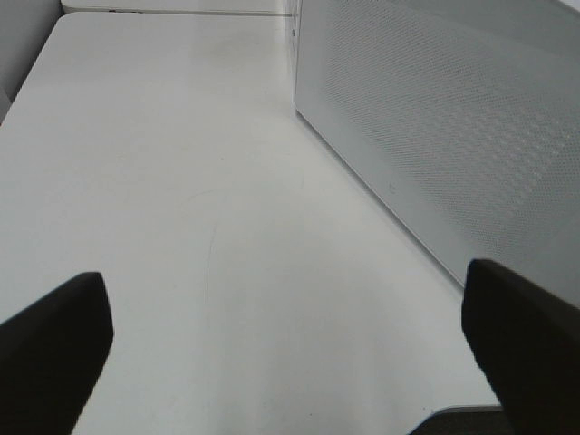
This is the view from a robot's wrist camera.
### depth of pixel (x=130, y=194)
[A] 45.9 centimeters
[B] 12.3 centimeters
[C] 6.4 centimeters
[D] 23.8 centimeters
A

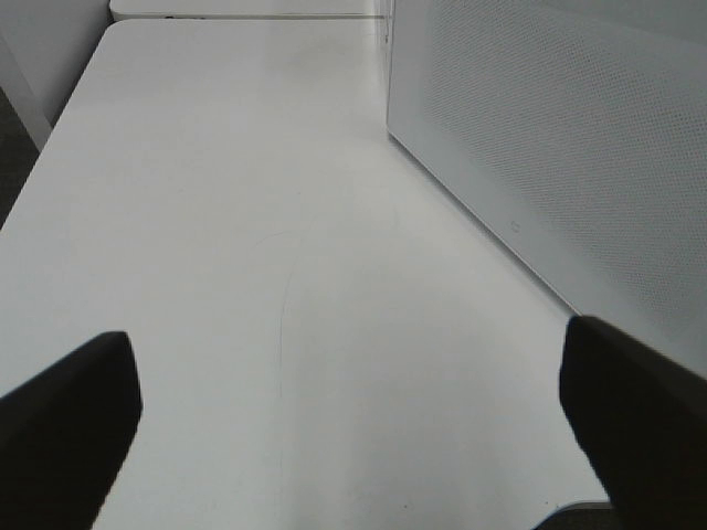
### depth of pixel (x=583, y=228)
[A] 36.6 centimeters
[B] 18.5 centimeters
A

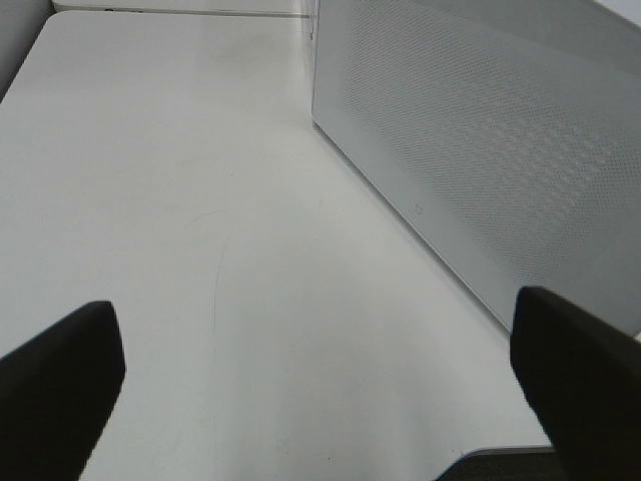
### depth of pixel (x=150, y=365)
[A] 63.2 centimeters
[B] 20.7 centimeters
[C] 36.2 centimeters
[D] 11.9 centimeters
C

